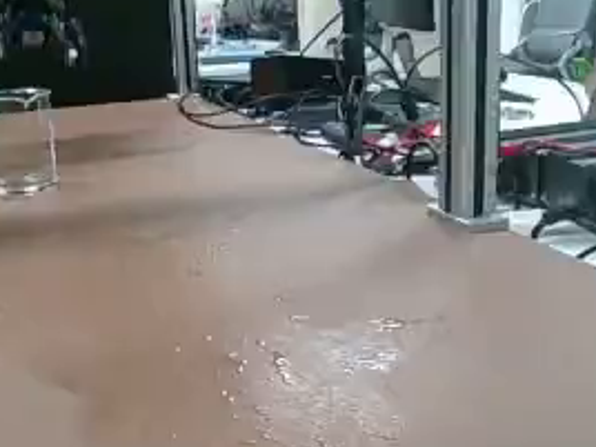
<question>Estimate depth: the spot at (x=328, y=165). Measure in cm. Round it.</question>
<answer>112 cm</answer>
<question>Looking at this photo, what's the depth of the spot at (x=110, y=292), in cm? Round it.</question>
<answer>67 cm</answer>
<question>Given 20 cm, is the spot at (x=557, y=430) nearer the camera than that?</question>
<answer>No</answer>
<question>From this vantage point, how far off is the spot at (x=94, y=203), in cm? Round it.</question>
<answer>96 cm</answer>
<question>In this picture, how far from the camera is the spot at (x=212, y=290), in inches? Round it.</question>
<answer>26 in</answer>
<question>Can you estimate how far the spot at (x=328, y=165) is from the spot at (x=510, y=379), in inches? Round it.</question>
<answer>25 in</answer>
